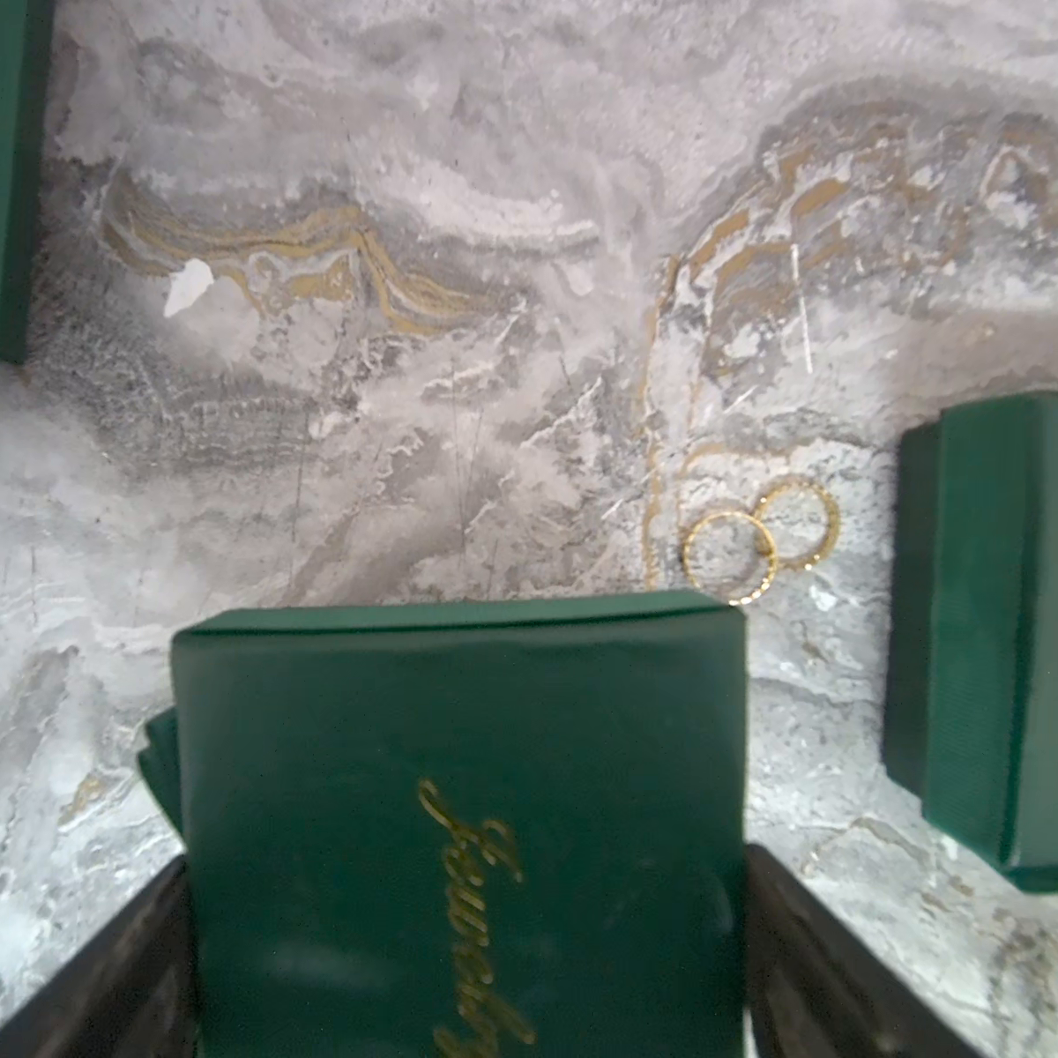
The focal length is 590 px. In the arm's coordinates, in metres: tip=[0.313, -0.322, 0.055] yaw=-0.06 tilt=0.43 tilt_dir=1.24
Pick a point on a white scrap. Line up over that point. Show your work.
White scrap: pixel (188, 284)
Where the gripper would land: (473, 876)
Offset right in the picture ≈ -0.054 m
Offset up in the picture ≈ 0.098 m
Picture right, in the arm's axes = (cos(yaw), sin(yaw)) = (cos(-0.06), sin(-0.06)) = (0.998, -0.060)
Picture up, in the arm's axes = (-sin(yaw), cos(yaw)) = (0.060, 0.998)
Move = offset right * picture right + offset up * picture up = -0.054 * (0.998, -0.060) + 0.098 * (0.060, 0.998) = (-0.048, 0.101) m
Goal = tip + move = (0.313, -0.322) + (-0.048, 0.101) = (0.265, -0.221) m
Distance to move = sqrt((-0.048)^2 + 0.101^2) = 0.112 m
Lined up before the move (within 0.02 m)? 0.112 >= 0.02, so no
